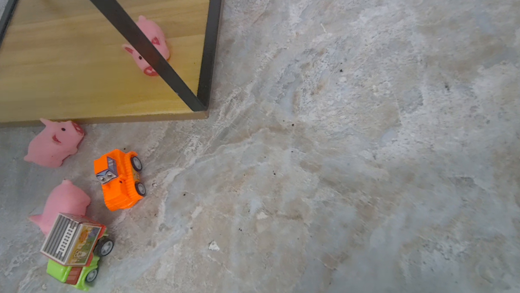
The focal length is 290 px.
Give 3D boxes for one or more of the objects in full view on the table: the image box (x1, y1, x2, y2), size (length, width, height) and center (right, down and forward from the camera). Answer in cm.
1. green toy truck: [41, 213, 114, 290]; [4.8, 2.8, 3.7]; [-13.8, 7.6, 22.2] cm
2. orange toy truck: [94, 149, 146, 211]; [4.3, 2.6, 3.4]; [-11.4, 2.5, 23.8] cm

